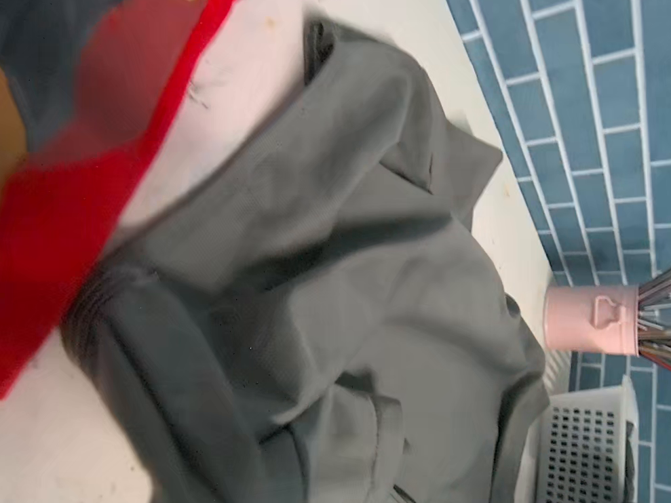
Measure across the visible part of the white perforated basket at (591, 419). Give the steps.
Actual span ≈ 10.7 cm
Edges: (535, 496), (623, 499)
Span in the image = sqrt((623 - 535)^2 + (499 - 496)^2) = 88 px
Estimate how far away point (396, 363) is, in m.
0.303
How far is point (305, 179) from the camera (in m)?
0.228
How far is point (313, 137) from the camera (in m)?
0.232
